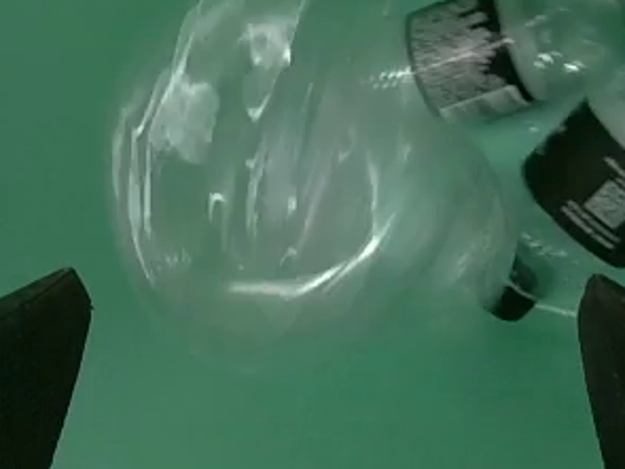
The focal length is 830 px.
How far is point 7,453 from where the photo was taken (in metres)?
0.123

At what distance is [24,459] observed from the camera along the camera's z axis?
5.08 inches

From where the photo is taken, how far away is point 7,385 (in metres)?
0.123

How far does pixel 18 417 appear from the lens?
127mm

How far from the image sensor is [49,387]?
0.455 feet

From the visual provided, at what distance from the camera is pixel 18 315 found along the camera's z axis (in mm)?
127

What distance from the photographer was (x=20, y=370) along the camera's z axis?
0.417 ft

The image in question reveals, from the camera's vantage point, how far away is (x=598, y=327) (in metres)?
0.137
